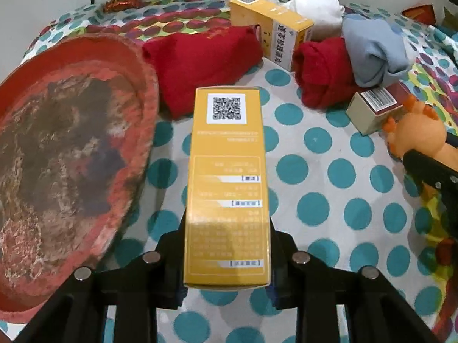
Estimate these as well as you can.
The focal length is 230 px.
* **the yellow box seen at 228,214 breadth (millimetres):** 30
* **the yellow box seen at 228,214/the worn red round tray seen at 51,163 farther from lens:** worn red round tray
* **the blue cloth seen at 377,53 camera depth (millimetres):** 126
